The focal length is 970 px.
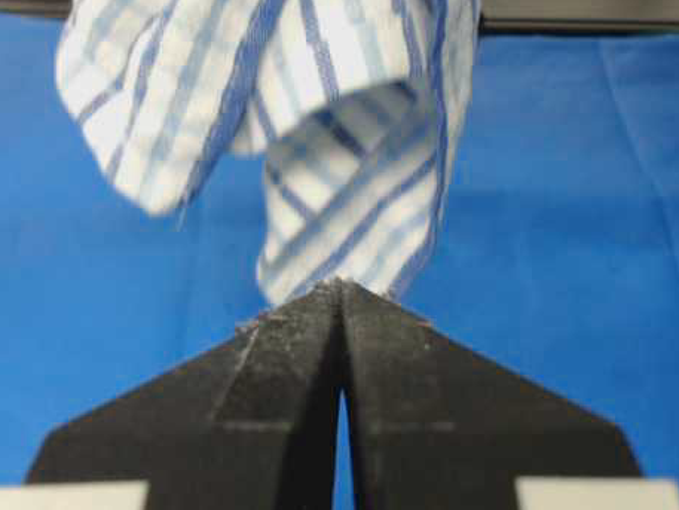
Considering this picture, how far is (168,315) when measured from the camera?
51.3cm

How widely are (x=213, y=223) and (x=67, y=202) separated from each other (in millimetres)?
93

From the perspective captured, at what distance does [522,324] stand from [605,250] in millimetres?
83

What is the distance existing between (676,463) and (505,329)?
11.0cm

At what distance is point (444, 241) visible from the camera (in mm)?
560

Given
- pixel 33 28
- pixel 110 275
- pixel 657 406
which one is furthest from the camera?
pixel 33 28

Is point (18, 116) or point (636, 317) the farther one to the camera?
point (18, 116)

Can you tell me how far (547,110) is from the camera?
0.668 metres

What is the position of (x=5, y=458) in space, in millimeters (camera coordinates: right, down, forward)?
(-153, 93, 441)

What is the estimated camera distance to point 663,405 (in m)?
0.463

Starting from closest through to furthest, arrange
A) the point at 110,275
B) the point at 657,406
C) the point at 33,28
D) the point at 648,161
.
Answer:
the point at 657,406 < the point at 110,275 < the point at 648,161 < the point at 33,28

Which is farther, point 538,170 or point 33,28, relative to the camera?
point 33,28

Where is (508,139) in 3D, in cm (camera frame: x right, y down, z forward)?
(11.2, -7.7, 64.1)

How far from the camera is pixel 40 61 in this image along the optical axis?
720mm

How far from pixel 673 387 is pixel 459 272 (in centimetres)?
13.0

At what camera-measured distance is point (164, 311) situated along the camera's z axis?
516mm

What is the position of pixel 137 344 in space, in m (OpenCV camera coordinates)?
(-0.104, 0.046, 0.497)

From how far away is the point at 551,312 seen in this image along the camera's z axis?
0.513 meters

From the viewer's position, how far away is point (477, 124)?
0.656 metres

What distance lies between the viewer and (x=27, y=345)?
0.497 m

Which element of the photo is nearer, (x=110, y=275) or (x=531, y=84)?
(x=110, y=275)

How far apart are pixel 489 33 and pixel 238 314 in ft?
1.157

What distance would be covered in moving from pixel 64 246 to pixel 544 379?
0.281 metres
